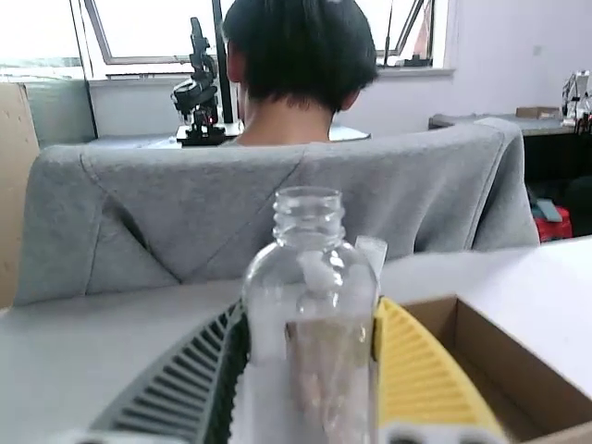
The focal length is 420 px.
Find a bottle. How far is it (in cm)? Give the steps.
Position in the image: (309, 289)
Opposite edges: (246, 312), (372, 318)
Span in pixels = √((372 − 246)² + (318 − 312)²) = 126 px
Real span ≈ 3.5 cm
Distance = focal length × real span / span in pixels = 420 × 3.5 / 126 = 11.7 cm
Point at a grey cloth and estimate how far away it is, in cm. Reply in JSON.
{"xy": [120, 219], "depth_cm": 37.2}
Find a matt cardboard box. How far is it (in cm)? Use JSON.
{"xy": [19, 148], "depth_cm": 100.1}
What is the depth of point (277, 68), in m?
0.47
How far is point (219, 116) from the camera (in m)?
1.18
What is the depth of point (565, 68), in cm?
236.3
